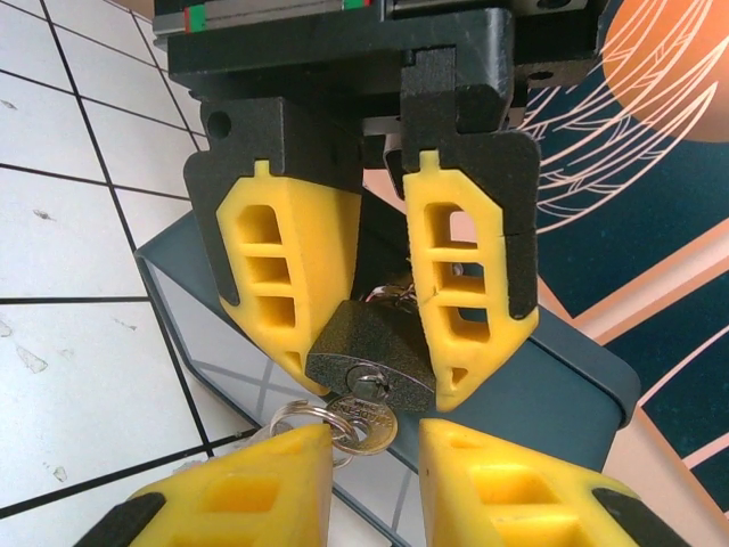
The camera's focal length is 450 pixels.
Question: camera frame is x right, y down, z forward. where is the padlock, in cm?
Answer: [0.1, 1.7, 10.8]

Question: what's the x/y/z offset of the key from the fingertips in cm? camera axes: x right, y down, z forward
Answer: [0.0, 0.3, 1.8]

